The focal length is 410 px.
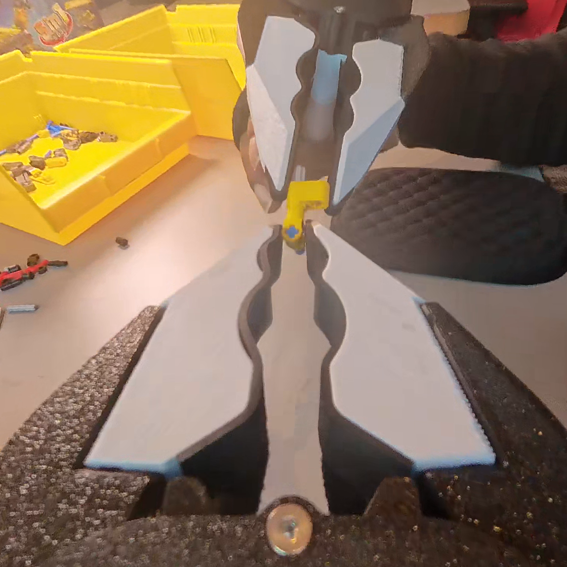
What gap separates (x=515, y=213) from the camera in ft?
1.010

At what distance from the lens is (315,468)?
220mm

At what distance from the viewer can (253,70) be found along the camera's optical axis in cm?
17.0

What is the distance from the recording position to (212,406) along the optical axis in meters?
0.074

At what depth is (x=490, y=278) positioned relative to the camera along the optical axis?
286mm

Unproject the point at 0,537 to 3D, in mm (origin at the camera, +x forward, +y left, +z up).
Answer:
(57, 38, -34)

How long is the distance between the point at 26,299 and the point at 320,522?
37.0cm

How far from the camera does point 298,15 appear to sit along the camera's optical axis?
19.4cm

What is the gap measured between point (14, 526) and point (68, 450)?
0.038ft

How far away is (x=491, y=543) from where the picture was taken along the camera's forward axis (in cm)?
5.1

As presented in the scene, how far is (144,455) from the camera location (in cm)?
6.6

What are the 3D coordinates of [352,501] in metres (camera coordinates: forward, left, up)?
(0.205, -0.035, -0.108)

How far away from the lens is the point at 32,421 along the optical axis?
0.240 feet

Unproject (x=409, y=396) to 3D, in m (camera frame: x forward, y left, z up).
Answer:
(0.074, -0.023, -0.021)

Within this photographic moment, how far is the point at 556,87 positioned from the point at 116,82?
45.5cm

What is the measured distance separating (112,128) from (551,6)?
35.55 inches

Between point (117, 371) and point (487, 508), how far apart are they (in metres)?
0.067
